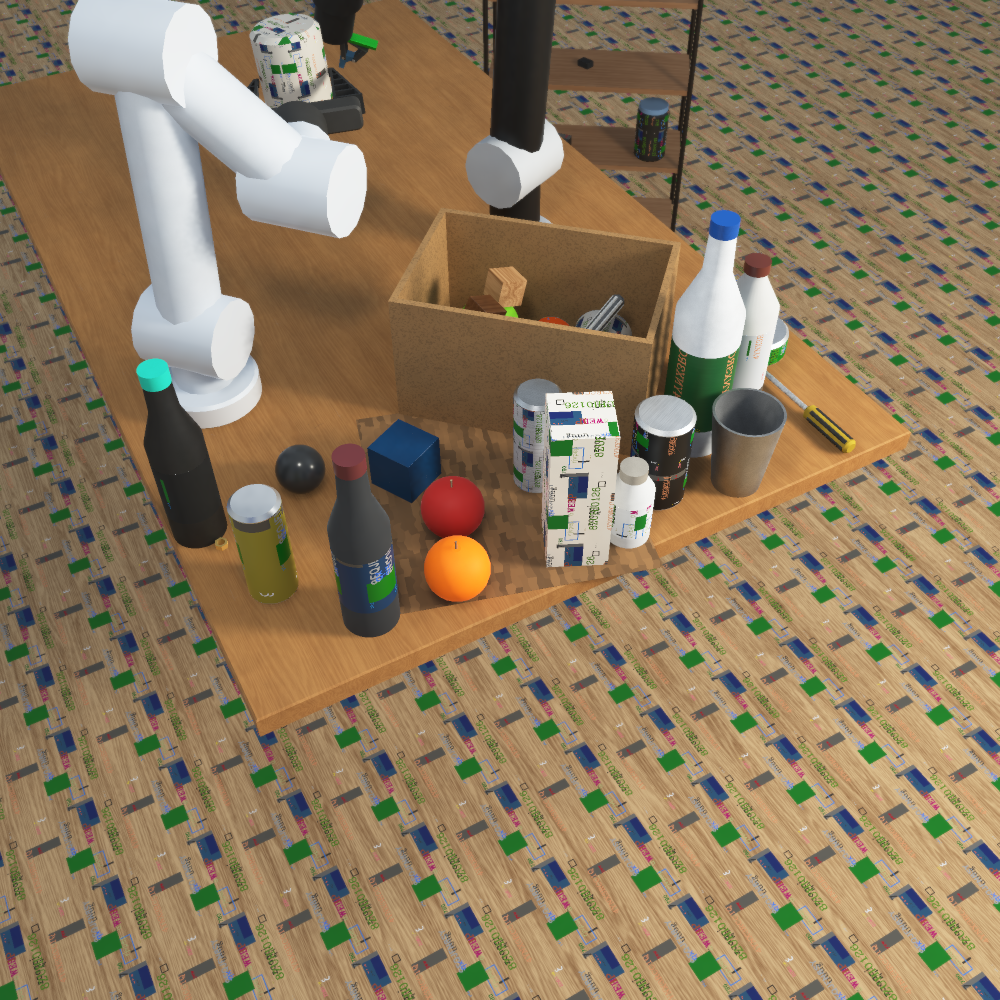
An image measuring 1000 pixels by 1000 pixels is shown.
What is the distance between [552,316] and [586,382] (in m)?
0.219

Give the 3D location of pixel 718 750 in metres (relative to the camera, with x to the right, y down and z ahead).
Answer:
(0.413, 0.474, 2.101)

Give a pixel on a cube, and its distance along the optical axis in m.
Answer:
(505, 286), 1.320 m

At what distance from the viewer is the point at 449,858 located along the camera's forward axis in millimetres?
1956

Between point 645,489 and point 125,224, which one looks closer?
point 645,489

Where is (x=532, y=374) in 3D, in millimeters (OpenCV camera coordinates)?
(37, -143, 1269)

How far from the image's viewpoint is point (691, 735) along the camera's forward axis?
2124 mm

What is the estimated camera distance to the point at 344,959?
1836 millimetres

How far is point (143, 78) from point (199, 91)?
54 mm

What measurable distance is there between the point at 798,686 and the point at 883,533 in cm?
48.3

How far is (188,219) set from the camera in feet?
3.929

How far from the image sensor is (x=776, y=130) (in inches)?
146.58

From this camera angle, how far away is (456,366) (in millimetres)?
1291

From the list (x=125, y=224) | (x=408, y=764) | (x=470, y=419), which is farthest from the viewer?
(x=408, y=764)

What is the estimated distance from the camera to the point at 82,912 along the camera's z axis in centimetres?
189.3

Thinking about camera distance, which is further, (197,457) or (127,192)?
(127,192)

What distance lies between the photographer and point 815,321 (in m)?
3.006

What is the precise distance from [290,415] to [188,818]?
983 mm
